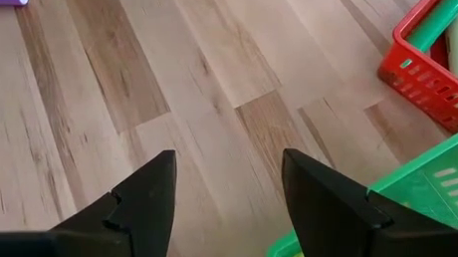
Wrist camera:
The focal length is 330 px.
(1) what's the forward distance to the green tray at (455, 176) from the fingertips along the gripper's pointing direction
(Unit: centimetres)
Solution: 8.4 cm
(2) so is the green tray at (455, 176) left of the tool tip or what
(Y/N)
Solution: N
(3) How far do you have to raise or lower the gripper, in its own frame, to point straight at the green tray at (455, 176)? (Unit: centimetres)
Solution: 6.1 cm down
